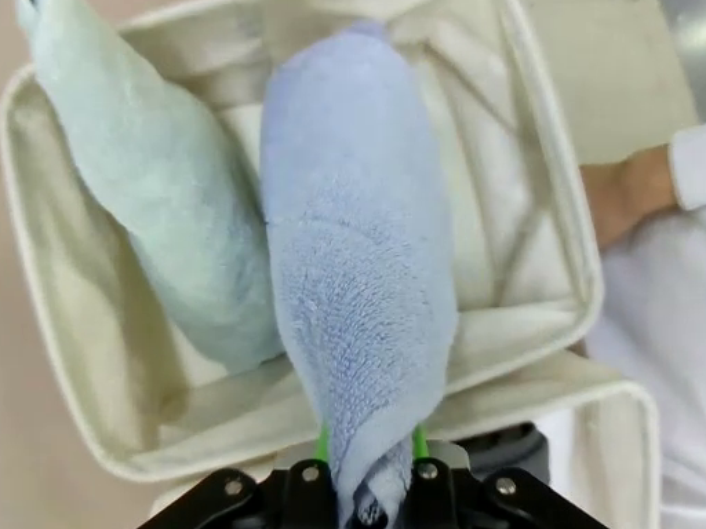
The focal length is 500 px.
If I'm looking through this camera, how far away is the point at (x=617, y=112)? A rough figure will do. Approximately 127 centimetres.
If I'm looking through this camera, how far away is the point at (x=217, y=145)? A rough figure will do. Approximately 25 centimetres.
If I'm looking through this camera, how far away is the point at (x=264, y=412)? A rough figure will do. Approximately 25 centimetres.
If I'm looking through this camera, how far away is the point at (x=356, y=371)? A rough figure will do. Approximately 11 centimetres.
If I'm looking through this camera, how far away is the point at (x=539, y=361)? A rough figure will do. Approximately 25 centimetres.
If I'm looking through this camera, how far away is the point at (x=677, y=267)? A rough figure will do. Approximately 31 centimetres.
